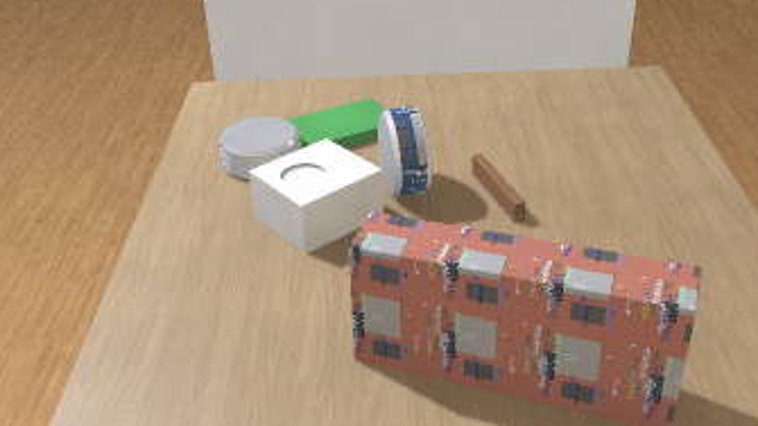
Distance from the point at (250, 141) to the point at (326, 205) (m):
0.161
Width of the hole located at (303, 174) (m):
0.042
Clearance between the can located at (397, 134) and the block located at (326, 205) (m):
0.013
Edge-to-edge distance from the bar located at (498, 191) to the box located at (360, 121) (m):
0.114
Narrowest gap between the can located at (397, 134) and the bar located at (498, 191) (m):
0.055
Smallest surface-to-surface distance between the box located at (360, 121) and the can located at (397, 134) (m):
0.066
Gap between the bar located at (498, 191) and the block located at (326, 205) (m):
0.109
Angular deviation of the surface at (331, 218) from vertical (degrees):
0
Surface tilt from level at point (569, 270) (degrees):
0
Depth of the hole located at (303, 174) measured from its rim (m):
0.004
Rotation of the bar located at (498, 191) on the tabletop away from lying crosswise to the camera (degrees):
72
